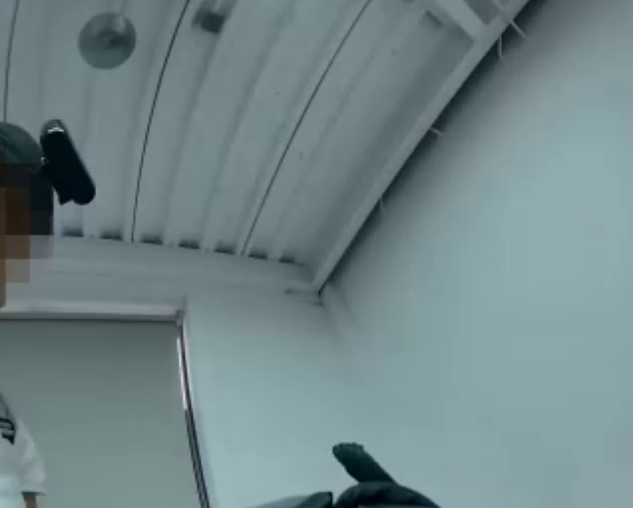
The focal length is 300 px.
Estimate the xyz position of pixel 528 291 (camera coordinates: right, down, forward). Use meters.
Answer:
(0.863, 0.115, 1.060)

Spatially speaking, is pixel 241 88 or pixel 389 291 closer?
pixel 241 88

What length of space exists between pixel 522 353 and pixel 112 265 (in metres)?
2.09

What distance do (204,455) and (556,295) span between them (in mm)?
1589

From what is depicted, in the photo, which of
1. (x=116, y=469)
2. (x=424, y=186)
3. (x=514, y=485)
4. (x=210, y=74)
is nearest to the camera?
(x=514, y=485)

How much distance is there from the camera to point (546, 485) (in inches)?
28.37

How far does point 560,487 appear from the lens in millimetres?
677

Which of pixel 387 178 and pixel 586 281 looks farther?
pixel 387 178

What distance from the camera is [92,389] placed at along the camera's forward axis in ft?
3.98

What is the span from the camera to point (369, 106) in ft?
5.34

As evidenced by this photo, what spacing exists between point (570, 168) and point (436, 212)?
0.68m

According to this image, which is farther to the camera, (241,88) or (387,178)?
(387,178)

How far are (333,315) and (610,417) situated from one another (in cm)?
161.5

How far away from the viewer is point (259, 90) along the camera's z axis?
1447 millimetres

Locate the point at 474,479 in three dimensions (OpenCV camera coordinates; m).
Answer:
(0.696, 0.959, 0.963)

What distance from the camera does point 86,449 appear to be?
1011mm

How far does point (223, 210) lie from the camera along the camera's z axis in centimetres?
178.5

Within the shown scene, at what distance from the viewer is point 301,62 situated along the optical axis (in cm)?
141.4

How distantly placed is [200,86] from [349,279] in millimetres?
1382

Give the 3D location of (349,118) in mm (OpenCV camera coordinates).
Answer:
(165, -739, 1646)

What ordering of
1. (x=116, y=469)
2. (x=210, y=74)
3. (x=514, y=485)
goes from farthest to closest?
(x=210, y=74)
(x=116, y=469)
(x=514, y=485)

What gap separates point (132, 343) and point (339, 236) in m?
1.36

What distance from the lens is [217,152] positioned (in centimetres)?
158.1
